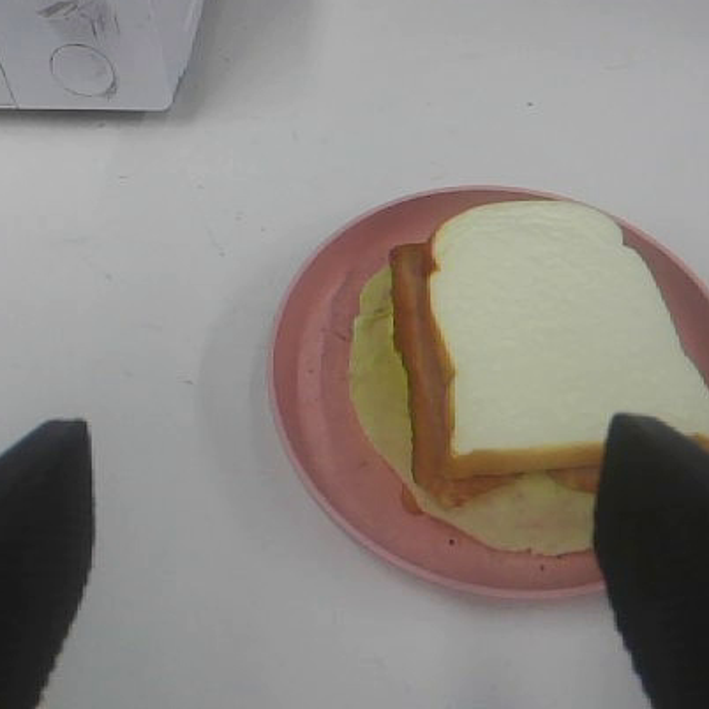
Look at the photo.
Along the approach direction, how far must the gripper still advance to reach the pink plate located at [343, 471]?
about 216 mm

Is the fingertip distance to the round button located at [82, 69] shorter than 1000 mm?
yes

